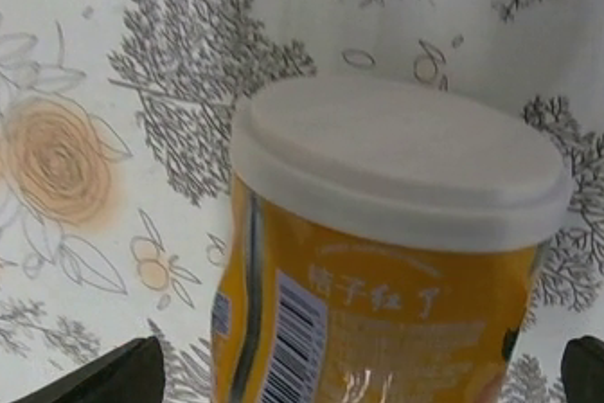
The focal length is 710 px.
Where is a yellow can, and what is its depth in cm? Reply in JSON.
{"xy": [399, 209], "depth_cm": 11.0}
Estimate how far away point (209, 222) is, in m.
0.202
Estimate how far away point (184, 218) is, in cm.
20.4
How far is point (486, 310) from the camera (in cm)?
12.4
